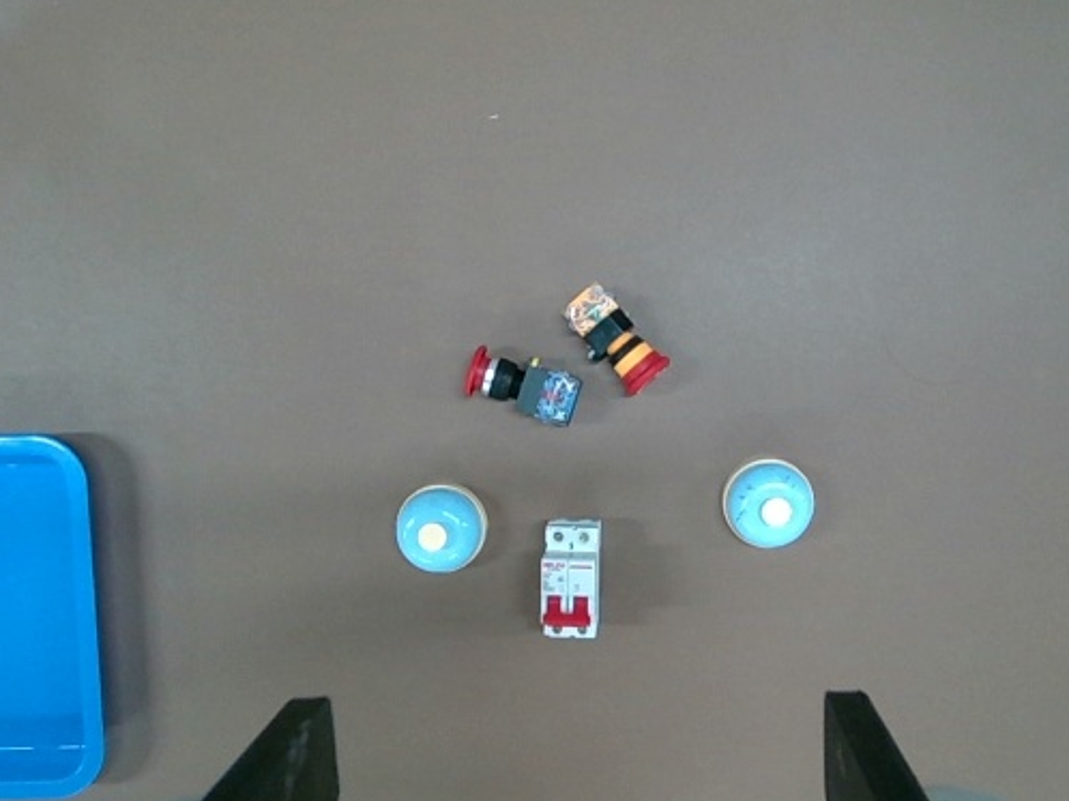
Question: In the real world, how long is the white circuit breaker?
A. 0.05 m
B. 0.08 m
Answer: B. 0.08 m

Question: Do you know how wide the white circuit breaker is?
A. 0.17 m
B. 0.35 m
C. 0.04 m
D. 0.08 m
Answer: C. 0.04 m

